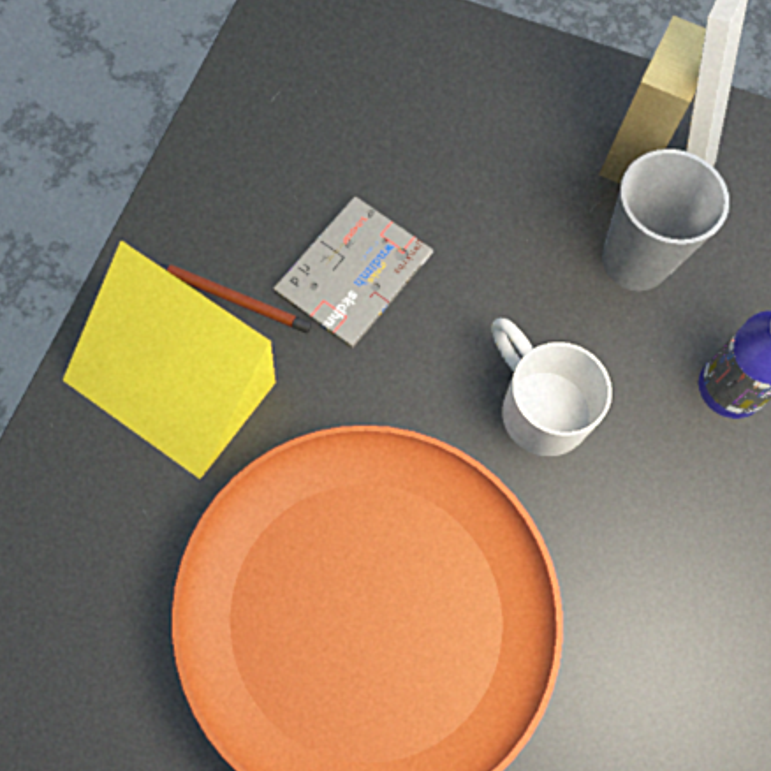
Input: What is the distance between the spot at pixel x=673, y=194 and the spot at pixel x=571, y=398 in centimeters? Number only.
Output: 18.2
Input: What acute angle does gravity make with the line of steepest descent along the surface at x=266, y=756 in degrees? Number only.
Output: 60
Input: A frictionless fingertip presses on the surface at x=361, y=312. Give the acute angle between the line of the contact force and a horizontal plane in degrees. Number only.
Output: 89
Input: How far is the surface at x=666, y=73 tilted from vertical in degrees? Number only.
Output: 90
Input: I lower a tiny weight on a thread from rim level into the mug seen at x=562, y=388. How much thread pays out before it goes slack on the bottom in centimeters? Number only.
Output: 5.8
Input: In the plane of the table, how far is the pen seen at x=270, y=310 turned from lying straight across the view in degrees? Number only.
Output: 23
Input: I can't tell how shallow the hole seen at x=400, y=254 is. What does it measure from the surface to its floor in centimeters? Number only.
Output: 0.5
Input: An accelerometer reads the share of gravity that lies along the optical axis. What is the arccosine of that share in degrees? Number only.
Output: 20
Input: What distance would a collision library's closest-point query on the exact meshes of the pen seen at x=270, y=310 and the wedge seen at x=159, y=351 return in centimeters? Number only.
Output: 2.2
